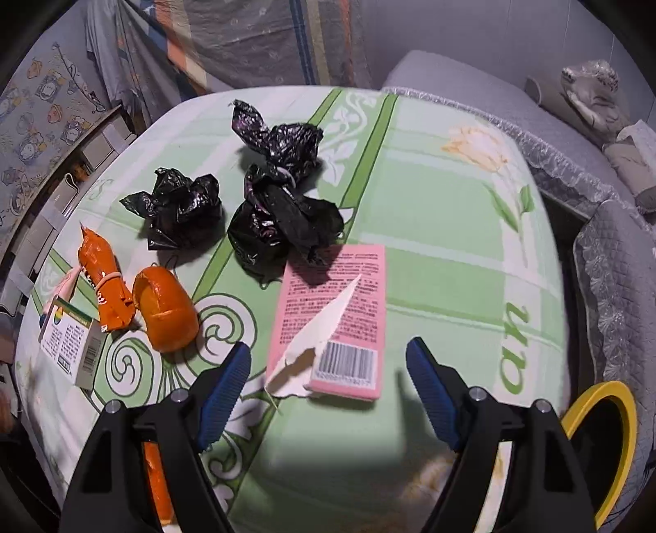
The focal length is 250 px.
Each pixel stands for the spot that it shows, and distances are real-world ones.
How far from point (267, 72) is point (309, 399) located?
1479 millimetres

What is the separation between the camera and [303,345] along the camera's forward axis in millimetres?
128

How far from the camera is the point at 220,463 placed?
0.116 meters

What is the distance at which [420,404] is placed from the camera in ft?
0.418

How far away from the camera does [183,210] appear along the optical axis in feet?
0.548

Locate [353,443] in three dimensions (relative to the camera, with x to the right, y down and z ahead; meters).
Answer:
(0.014, 0.093, 0.121)

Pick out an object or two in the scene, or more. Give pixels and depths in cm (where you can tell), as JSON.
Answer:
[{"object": "yellow-rimmed bin", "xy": [607, 435]}, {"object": "green-and-white cloth", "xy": [443, 230], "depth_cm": 18.2}, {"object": "orange peel", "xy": [166, 316], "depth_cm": 13.1}, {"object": "pink box", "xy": [357, 297], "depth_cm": 14.0}, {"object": "orange snack wrapper", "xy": [105, 283]}]

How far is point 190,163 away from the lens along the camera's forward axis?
25.8 centimetres

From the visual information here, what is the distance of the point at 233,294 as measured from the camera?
17.5 centimetres

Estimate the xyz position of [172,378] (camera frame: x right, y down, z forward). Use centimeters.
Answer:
(-11.2, 7.1, 14.5)

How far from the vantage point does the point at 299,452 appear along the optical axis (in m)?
0.120

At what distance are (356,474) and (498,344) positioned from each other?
12.1 cm

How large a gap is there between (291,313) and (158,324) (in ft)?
0.282

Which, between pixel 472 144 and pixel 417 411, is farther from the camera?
pixel 472 144

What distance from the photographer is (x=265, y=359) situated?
0.496 ft

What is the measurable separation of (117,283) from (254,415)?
6.86 inches

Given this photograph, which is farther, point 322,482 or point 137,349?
point 137,349

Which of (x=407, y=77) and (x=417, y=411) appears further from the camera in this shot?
(x=407, y=77)
